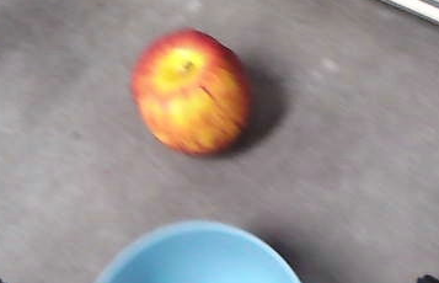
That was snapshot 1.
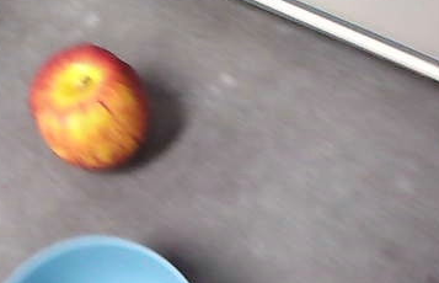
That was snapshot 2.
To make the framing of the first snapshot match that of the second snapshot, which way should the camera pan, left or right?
right
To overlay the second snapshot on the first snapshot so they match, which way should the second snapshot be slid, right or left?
right
